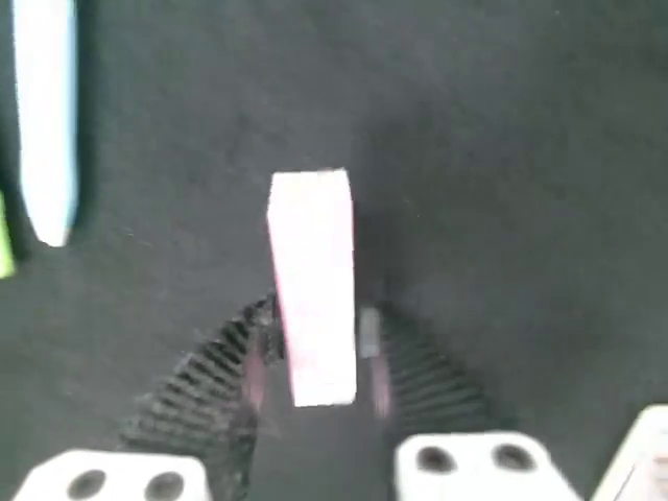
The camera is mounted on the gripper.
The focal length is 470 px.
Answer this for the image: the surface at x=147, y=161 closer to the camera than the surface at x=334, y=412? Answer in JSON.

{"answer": true}

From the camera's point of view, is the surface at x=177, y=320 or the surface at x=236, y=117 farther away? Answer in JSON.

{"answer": "surface at x=177, y=320"}

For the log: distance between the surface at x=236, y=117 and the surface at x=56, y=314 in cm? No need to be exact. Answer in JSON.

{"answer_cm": 9}

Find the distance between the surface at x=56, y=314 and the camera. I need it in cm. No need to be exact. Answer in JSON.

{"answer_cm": 15}

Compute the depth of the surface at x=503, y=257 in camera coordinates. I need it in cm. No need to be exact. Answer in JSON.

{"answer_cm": 15}

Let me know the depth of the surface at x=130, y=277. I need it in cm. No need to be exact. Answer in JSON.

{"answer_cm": 15}

